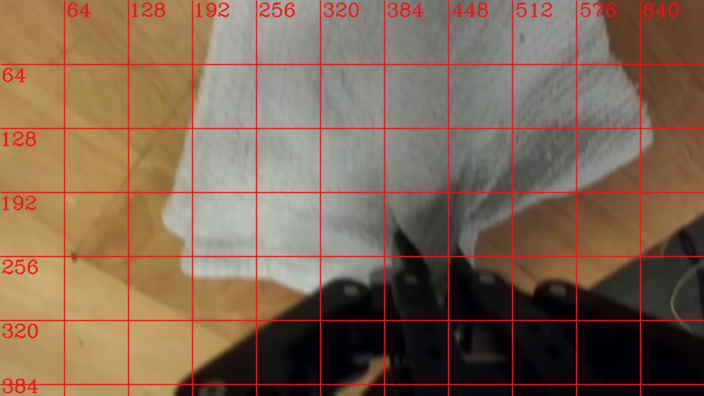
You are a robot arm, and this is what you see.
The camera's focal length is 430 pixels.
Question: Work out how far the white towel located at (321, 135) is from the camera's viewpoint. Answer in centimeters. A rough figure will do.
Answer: 17 centimetres

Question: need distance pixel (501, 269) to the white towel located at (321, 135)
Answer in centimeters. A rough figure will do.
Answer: 13 centimetres

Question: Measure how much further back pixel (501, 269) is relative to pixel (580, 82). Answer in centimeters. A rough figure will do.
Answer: 8 centimetres

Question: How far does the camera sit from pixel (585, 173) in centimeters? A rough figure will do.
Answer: 17 centimetres

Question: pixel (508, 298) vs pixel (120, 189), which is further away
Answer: Pixel (120, 189)

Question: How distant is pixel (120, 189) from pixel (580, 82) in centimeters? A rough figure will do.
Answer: 21 centimetres

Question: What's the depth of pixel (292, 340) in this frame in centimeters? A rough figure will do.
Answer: 10 centimetres

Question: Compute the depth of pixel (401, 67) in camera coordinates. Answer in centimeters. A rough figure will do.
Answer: 16 centimetres

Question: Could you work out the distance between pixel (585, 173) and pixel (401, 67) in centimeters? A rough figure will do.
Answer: 8 centimetres

